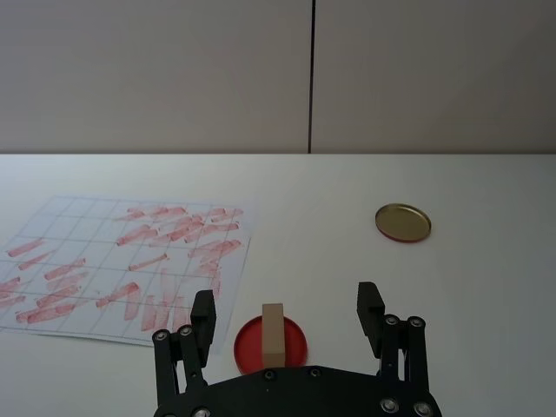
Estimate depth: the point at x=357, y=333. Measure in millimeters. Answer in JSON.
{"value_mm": 330}
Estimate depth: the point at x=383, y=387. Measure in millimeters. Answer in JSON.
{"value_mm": 104}
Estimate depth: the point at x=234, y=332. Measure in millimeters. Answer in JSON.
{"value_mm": 334}
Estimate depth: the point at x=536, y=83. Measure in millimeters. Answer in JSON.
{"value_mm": 474}
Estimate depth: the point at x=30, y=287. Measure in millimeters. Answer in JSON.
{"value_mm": 369}
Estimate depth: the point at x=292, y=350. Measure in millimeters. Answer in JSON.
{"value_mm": 315}
